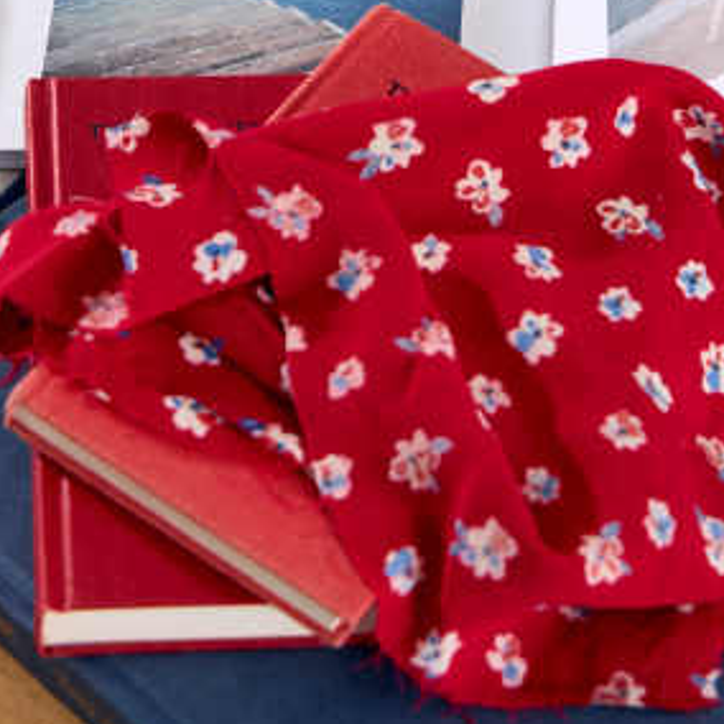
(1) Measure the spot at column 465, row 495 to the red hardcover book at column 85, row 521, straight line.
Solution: 3.9 inches
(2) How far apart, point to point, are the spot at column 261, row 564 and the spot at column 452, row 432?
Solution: 2.4 inches
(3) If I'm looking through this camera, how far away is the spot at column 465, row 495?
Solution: 18.2 inches
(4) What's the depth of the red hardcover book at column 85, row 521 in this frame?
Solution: 18.6 inches
